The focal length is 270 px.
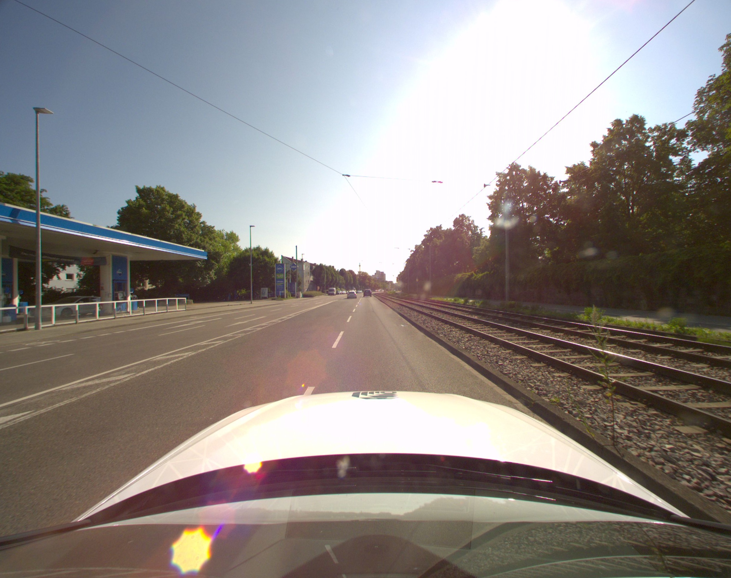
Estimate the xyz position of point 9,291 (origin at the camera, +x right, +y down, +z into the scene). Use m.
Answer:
(-19.72, 0.25, 14.93)

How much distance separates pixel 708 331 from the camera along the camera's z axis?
7.50 metres

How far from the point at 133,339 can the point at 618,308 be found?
22.9 meters

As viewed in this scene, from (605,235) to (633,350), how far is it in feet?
52.4

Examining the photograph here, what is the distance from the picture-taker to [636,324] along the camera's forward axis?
30.7 ft

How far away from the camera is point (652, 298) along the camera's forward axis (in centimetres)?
1390

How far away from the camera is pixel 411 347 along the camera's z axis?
7.24 m

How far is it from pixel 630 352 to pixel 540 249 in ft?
74.4

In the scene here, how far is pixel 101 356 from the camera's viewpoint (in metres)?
6.91

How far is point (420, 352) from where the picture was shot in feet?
21.8

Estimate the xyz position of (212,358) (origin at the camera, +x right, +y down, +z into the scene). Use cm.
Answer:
(-366, 161, 631)

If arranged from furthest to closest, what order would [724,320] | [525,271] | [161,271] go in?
[161,271], [525,271], [724,320]

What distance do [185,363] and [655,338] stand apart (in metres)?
12.3

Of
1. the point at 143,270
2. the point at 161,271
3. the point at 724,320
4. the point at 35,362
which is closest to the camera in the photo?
the point at 35,362

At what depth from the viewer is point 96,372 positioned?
5.44 m

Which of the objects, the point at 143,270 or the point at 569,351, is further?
the point at 143,270

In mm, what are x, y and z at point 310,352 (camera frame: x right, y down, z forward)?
(-1474, 1584, 6723)

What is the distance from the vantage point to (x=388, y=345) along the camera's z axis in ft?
24.3

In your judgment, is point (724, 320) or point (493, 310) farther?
point (493, 310)

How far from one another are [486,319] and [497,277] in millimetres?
17964

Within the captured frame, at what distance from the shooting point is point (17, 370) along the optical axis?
231 inches

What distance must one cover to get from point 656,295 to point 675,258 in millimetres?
1973

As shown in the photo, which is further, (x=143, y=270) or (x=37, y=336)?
(x=143, y=270)
